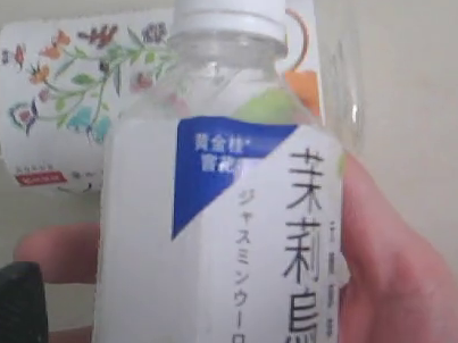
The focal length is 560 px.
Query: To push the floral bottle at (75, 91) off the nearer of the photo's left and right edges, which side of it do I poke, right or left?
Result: right
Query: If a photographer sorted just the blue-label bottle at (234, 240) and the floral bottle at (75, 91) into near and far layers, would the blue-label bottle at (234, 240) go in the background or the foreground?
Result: the foreground
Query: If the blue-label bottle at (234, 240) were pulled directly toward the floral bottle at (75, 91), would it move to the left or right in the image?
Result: left
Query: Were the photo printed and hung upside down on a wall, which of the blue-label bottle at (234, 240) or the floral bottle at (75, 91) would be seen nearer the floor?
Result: the floral bottle
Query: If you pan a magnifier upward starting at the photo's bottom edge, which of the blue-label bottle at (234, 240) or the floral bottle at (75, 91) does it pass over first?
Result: the blue-label bottle
